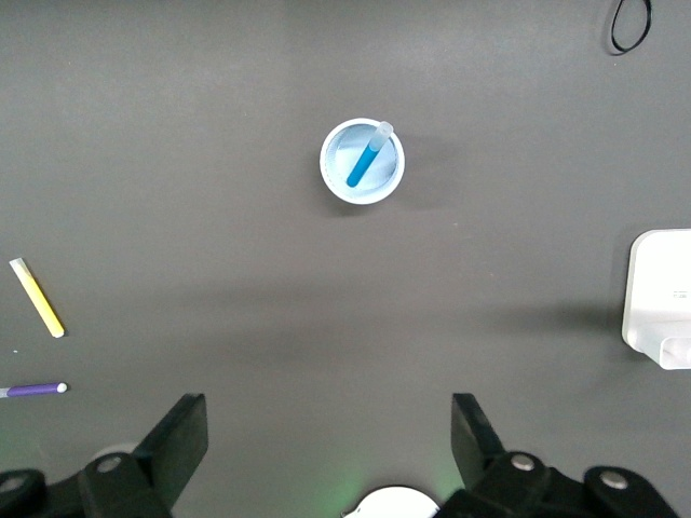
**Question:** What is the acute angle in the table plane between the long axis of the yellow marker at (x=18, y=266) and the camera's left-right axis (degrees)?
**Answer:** 68 deg

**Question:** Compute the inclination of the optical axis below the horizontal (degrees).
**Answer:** 74 deg

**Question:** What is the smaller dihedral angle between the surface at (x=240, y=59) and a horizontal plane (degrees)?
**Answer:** 0 deg

